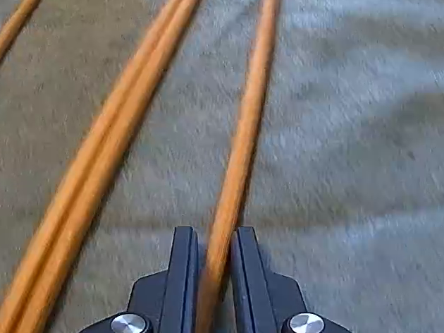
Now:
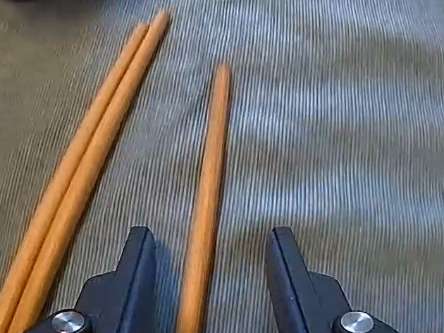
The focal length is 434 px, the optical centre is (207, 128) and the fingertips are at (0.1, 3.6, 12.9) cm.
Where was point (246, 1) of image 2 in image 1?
out of view
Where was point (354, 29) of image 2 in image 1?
out of view
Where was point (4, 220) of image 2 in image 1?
[82, 104]
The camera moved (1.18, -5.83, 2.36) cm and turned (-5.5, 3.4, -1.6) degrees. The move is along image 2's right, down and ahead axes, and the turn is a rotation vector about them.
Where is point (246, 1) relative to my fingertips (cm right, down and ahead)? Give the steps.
In image 1: out of view, so can't triangulate
Estimated depth ≈ 16.6 cm
Right of the camera = (x - centre x) * depth / focal length = (246 - 207) * 16.6 / 434 = 1.5 cm
Down from the camera = (y - centre y) * depth / focal length = (1 - 128) * 16.6 / 434 = -4.9 cm
Offset = (right, down, depth) - fingertips = (1.5, -4.9, 16.6) - (0.1, 3.6, 12.9) = (1.4, -8.5, 3.7) cm
Between the fingers? no
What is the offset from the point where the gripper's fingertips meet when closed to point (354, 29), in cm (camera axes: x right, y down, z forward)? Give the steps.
In image 1: out of view, so can't triangulate
Estimated depth ≈ 15.7 cm
Right of the camera ≈ 5.7 cm
Down from the camera ≈ -3.8 cm
Offset = (right, down, depth) - fingertips = (5.7, -3.8, 15.7) - (0.1, 3.6, 12.9) = (5.6, -7.4, 2.8) cm
Between the fingers? no
